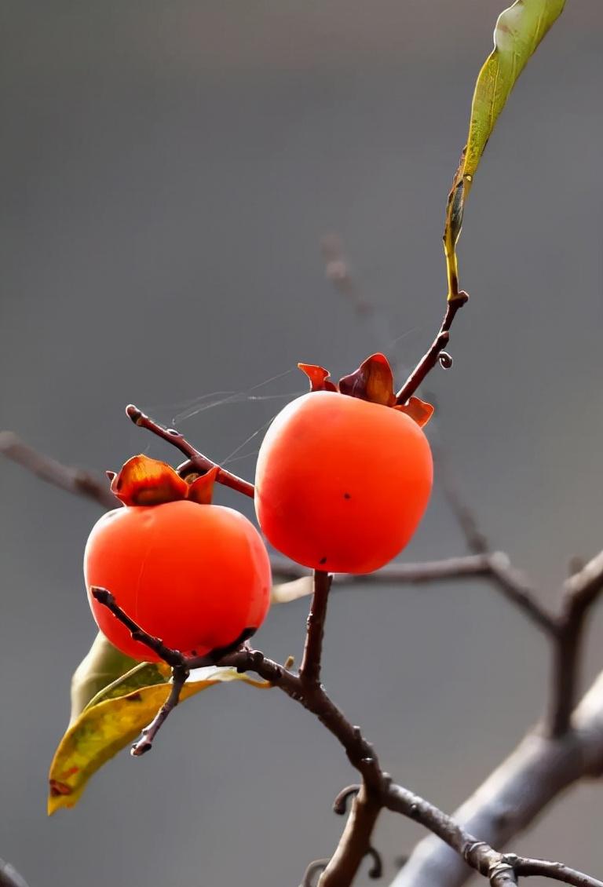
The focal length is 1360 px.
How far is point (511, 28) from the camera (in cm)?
39.5
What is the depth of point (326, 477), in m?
0.382
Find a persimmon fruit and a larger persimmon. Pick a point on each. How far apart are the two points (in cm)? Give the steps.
Persimmon fruit: at (178, 575), depth: about 39.4 cm
Larger persimmon: at (344, 472), depth: about 38.1 cm
Difference in the image plane: about 5.7 cm
Depth difference = 39.4 - 38.1 = 1.3 cm
Distance = sqrt(difference in the image plane^2 + depth difference^2) = sqrt(5.7^2 + 1.3^2) = 5.8 cm
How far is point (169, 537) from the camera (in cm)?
39.9
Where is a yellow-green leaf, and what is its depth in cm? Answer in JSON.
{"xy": [115, 731], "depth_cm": 43.0}
